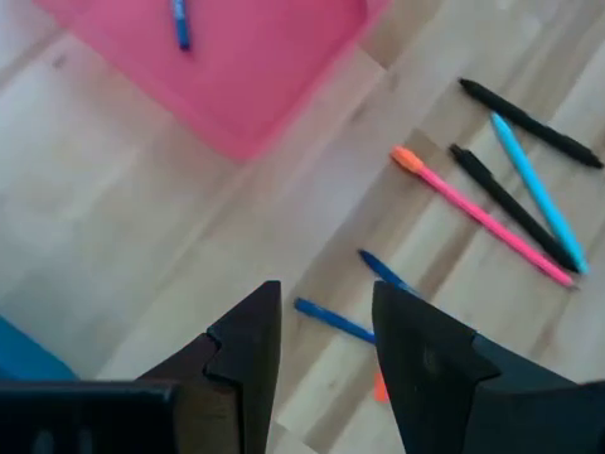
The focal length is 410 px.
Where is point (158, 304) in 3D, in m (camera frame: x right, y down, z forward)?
(-0.093, 0.050, 0.259)

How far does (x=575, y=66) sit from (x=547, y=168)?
9.9 centimetres

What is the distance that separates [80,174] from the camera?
25.7cm

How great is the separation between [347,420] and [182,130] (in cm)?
22.7

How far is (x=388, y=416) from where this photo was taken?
284 millimetres

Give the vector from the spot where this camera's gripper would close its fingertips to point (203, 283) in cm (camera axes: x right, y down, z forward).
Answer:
(-7.3, 1.7, 15.7)

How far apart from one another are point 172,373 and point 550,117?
0.38 m

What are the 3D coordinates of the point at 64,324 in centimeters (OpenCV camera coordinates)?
(-14.6, 6.0, 24.6)

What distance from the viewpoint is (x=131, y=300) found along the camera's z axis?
0.26m

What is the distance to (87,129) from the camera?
10.29 inches

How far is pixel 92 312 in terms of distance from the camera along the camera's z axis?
0.822 ft

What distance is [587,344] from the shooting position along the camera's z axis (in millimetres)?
326

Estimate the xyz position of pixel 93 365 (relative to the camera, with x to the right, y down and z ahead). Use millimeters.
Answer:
(-129, 85, 247)

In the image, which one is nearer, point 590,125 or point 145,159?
point 145,159

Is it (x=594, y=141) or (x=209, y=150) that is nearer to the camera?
(x=209, y=150)

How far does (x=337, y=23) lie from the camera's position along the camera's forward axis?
0.31m

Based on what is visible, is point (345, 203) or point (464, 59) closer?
point (345, 203)

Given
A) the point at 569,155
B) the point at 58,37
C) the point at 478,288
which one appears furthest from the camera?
the point at 569,155

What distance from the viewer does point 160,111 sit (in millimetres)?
273

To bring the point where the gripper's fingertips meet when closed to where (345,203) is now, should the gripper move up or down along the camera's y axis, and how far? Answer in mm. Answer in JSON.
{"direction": "up", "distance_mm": 37}

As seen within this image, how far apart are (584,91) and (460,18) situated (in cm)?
12.7

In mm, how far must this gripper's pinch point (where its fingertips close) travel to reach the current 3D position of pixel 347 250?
183

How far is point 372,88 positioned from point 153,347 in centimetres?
23.9

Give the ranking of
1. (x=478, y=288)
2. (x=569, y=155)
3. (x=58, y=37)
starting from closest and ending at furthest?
(x=58, y=37), (x=478, y=288), (x=569, y=155)

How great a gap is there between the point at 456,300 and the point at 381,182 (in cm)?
10.5

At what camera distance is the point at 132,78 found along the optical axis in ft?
0.89

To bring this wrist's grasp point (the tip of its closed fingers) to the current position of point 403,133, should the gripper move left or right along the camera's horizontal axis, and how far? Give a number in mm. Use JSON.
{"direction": "right", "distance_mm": 68}
